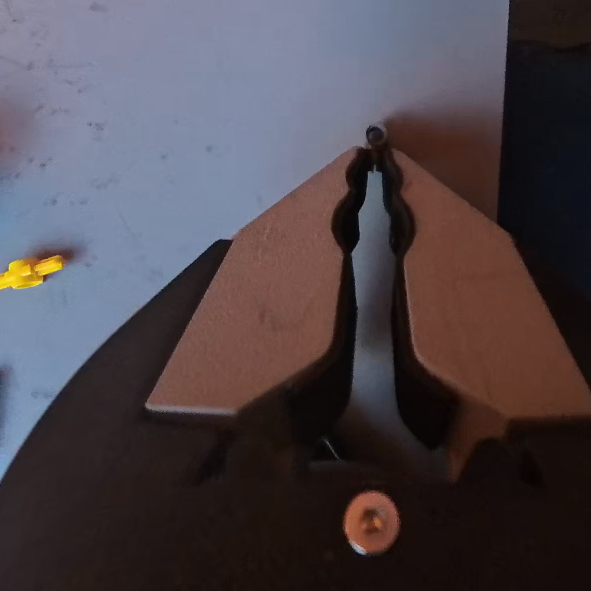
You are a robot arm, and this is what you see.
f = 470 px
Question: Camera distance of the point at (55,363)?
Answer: about 169 mm

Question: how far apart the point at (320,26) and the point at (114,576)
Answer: about 154 mm

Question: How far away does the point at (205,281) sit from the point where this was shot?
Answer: about 91 mm

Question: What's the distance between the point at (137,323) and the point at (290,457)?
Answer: about 33 mm

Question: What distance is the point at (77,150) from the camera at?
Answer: about 167 mm

